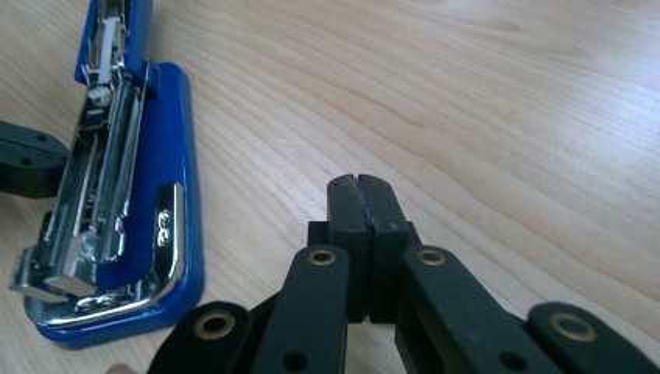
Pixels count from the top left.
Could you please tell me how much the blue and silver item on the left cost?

Sorry, I can't tell its price.

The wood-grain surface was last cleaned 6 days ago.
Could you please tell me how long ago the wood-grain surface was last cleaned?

6 days ago.

How far does the spot at (567, 194) lie from the point of view of this shot in cm?

It's roughly 13.7 centimeters from the lens.

whats closer to the camera the spot at (299, 267) or the stapler at (168, 195)

The spot at (299, 267) is closer.

depth of the spot at (198, 261)
In cm, please.

I'd say 12.7 centimeters.

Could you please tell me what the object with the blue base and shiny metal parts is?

It is a stapler that has been opened up.

So how far is the spot at (299, 267) from the spot at (307, 59) in cm?

Close to 15.0 centimeters.

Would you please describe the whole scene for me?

A blue stapler with shiny metal parts lies opened up on a light wood-grain surface at the left. The black jaws of a gripper reach in from the bottom of the view, and part of another black object shows at the left edge. The upper right of the surface is empty.

